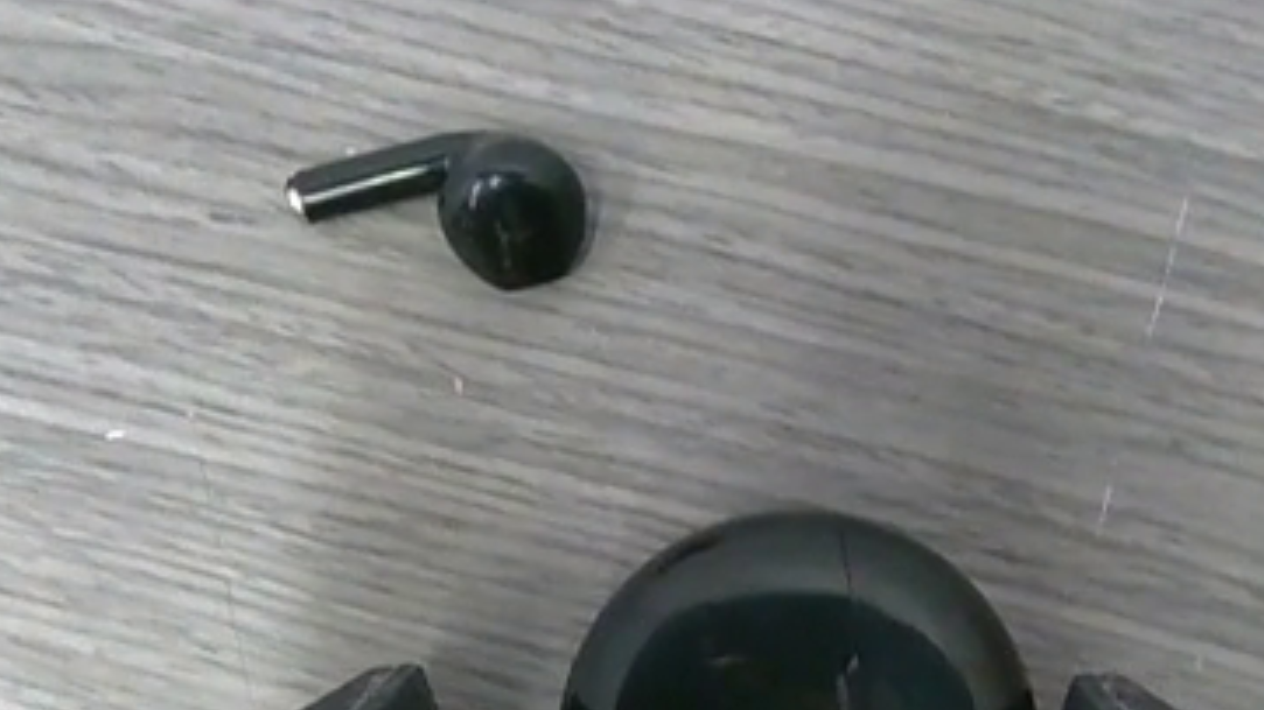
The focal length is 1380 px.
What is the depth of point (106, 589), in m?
0.153
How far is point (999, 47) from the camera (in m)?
0.153
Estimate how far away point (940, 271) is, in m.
0.153
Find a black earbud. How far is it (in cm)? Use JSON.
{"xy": [512, 197], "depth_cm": 14.2}
